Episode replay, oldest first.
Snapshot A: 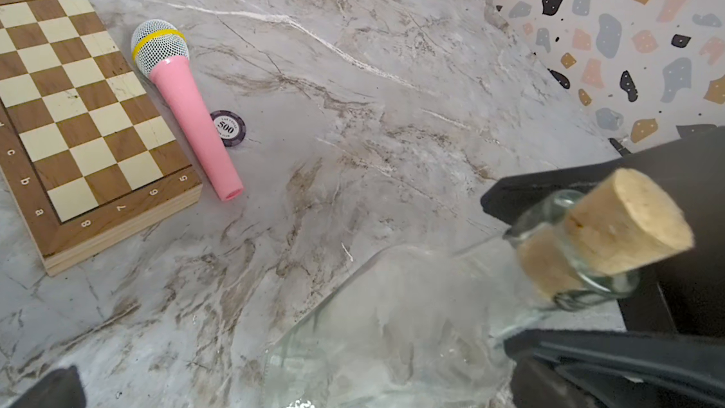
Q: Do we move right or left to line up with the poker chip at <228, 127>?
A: I'm going with left.
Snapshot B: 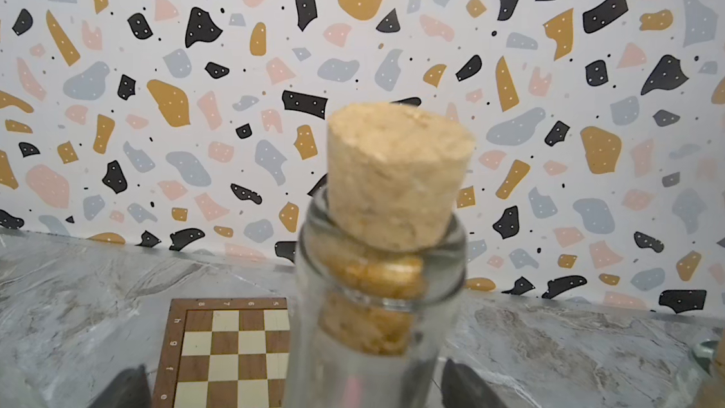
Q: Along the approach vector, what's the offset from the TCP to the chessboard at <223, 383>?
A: About 180 mm.
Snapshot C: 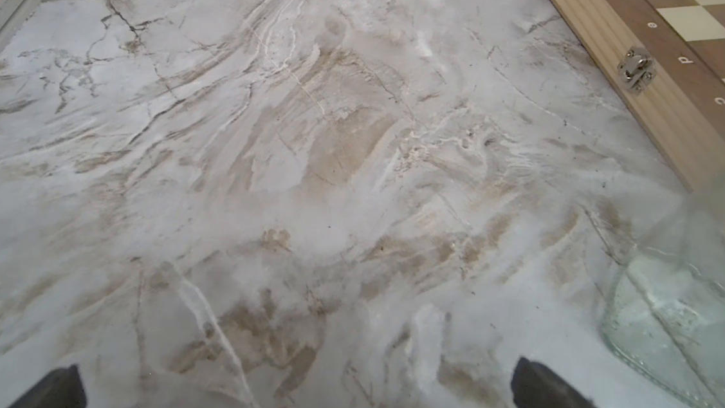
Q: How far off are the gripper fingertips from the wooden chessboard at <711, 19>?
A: My estimate: 274 mm.
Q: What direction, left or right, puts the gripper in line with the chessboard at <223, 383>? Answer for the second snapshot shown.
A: Pretty sure it's left.
